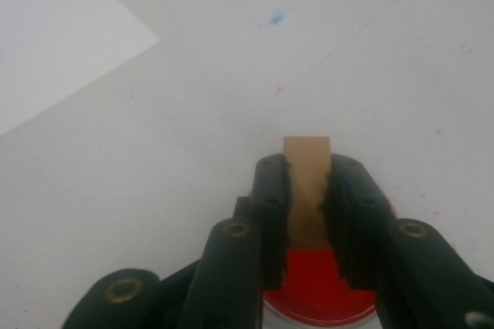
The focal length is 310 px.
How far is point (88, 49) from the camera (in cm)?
18.7
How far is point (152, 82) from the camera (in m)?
0.183
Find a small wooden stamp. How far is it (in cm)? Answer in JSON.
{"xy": [308, 184], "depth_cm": 10.3}
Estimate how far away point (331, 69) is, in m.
0.202
